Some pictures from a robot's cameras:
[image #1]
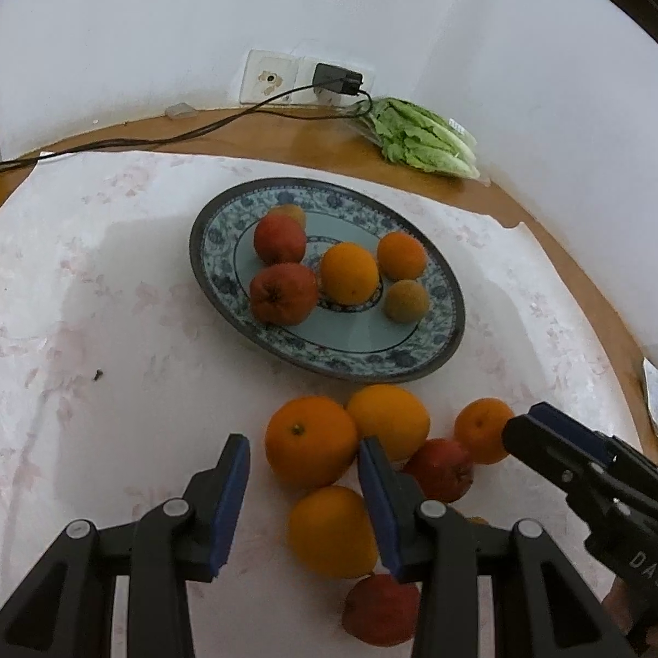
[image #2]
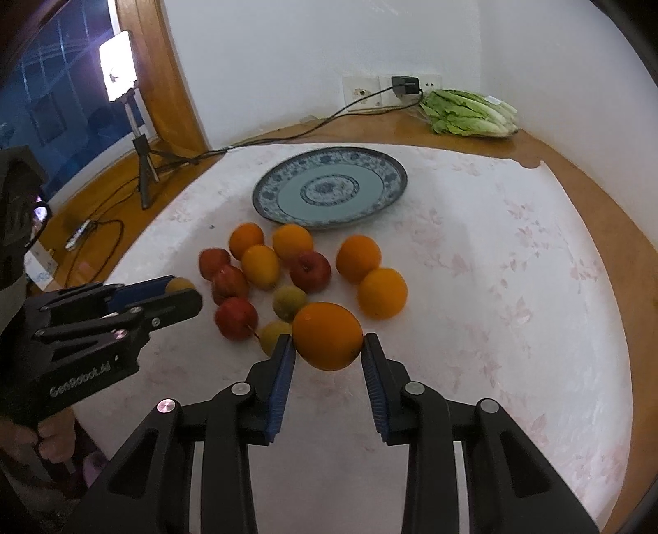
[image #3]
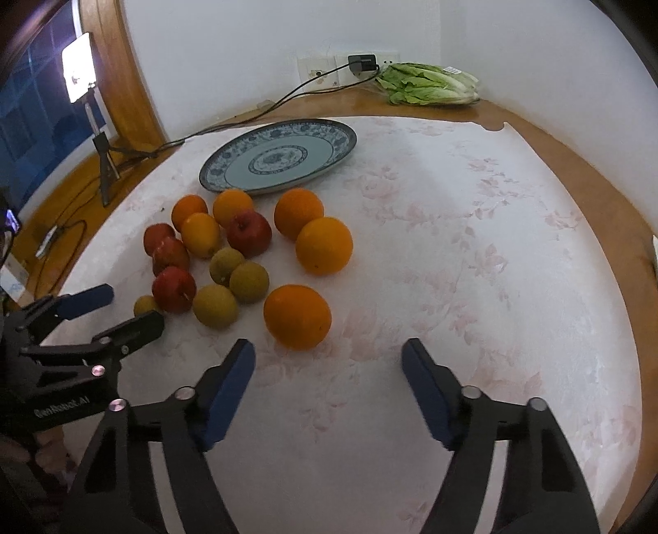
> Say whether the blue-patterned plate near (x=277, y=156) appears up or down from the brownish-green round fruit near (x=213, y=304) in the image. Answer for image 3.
Up.
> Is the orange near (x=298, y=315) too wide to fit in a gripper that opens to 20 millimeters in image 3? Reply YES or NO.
YES.
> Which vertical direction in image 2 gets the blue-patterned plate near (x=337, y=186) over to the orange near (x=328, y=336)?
Down.
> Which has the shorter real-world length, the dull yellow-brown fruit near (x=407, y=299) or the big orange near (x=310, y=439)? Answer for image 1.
The dull yellow-brown fruit.
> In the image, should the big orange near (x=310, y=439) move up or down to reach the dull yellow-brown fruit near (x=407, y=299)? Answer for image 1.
Up.
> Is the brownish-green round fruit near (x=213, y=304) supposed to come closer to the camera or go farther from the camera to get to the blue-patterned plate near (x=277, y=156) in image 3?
Farther.
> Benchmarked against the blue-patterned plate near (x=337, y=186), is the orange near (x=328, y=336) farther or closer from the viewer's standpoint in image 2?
Closer.
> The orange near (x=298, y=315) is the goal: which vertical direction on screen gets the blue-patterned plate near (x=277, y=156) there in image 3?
Down.
